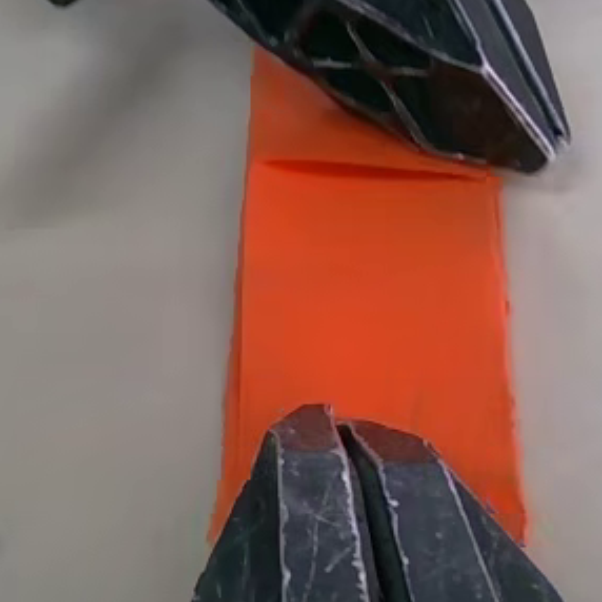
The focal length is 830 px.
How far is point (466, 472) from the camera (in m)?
0.10
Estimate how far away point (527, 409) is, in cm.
10.8
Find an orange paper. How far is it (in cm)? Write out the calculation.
Location: (371, 249)
Opposite edges: (239, 294), (507, 298)
Span in pixels = sqrt((507 - 239)^2 + (298 - 294)^2) = 268 px
Actual span ≈ 3.7 cm
Depth = focal length * actual span / span in pixels = 830 * 3.7 / 268 = 11.5 cm
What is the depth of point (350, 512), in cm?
7.1
